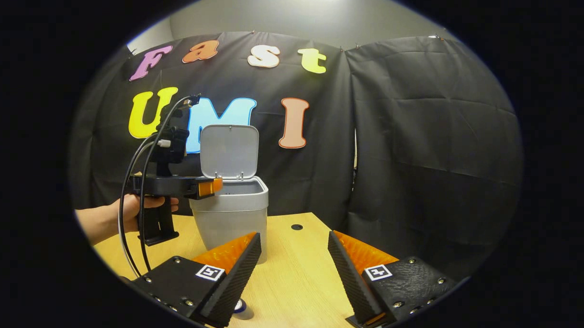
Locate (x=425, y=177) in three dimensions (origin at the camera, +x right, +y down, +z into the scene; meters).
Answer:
(0.573, 0.059, 0.462)

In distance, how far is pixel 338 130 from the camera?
82.9 centimetres

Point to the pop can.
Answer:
(241, 306)

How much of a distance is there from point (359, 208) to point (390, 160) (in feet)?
1.152

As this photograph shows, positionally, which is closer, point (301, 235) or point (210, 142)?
point (210, 142)

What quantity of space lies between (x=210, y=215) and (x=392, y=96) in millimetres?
906

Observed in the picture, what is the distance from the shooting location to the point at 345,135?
0.817m

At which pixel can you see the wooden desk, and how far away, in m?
(298, 279), 0.300 m

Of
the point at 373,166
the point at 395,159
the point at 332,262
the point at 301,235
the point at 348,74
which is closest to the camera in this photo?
the point at 332,262

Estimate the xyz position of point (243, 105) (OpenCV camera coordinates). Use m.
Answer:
(-0.235, -0.319, 0.657)

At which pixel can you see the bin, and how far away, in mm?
(231, 217), 299 mm

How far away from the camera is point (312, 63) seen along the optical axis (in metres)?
0.769

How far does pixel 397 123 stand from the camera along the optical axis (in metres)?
0.575

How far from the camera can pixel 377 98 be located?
65.1 cm

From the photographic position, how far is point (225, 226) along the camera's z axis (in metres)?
0.298

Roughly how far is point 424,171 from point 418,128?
21.7 centimetres

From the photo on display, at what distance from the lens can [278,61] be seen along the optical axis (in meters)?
0.709

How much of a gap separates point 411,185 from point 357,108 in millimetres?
560

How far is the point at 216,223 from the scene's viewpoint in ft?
0.944

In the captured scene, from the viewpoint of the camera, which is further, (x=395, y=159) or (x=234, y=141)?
(x=395, y=159)
